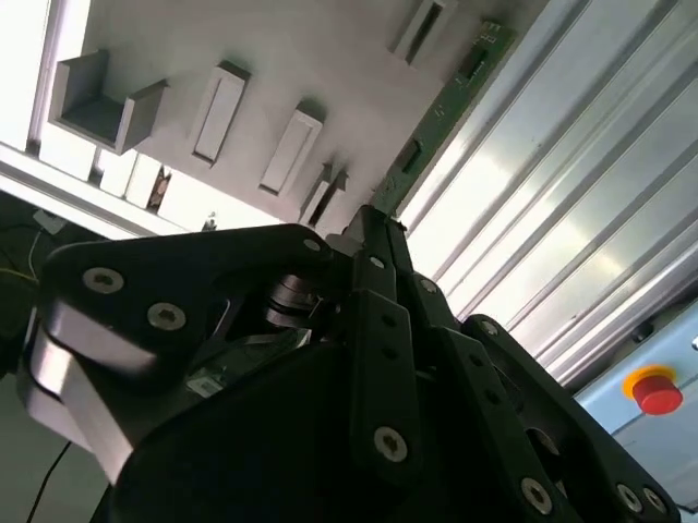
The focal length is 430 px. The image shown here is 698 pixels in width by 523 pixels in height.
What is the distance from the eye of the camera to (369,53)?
0.234m

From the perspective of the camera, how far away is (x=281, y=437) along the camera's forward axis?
0.218 feet

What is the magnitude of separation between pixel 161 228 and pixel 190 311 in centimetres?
25.1

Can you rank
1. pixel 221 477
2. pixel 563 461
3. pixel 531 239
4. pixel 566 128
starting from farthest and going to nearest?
pixel 531 239 > pixel 566 128 > pixel 563 461 > pixel 221 477

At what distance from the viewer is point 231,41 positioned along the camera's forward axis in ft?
0.759

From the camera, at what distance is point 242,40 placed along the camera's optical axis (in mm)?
231

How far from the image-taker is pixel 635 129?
0.259 metres

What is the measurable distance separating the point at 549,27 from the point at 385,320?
0.217 meters

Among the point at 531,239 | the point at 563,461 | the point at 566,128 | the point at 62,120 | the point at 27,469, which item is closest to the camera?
the point at 563,461

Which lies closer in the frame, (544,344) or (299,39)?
(299,39)

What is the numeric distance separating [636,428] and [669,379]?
72mm

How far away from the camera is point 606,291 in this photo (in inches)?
12.75

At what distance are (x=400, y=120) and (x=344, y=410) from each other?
8.35 inches

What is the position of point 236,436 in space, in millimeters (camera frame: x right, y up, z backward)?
(-16, -26, -63)

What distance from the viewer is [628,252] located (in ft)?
1.001

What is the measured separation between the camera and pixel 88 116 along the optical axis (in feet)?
0.755

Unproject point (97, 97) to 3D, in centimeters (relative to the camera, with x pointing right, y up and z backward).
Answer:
(-14.3, 9.2, -24.4)

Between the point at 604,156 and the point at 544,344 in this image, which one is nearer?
the point at 604,156

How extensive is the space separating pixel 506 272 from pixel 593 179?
0.085m

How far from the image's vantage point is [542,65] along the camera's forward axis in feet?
0.792

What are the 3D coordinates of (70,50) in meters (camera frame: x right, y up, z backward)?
(-0.158, 0.118, -0.243)

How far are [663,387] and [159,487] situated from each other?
36.2 cm

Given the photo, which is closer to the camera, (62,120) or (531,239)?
(62,120)
